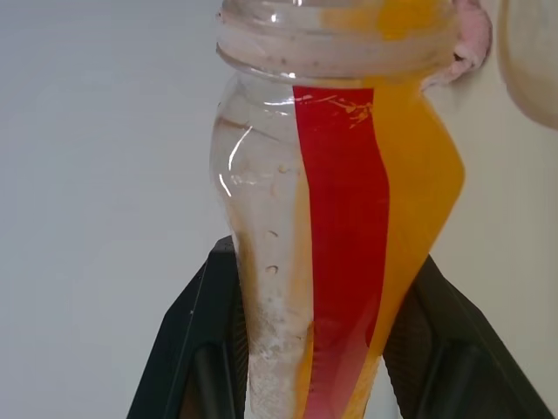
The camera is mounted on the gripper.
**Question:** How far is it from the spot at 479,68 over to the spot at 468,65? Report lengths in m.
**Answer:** Approximately 0.012m.

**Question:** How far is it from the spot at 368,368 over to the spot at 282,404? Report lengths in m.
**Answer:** Approximately 0.023m.

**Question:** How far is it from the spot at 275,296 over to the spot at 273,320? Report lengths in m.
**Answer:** Approximately 0.006m.

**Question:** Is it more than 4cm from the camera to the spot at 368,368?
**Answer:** Yes.

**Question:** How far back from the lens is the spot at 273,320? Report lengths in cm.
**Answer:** Approximately 6.9cm.

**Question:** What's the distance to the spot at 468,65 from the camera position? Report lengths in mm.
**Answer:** I'd estimate 384mm.

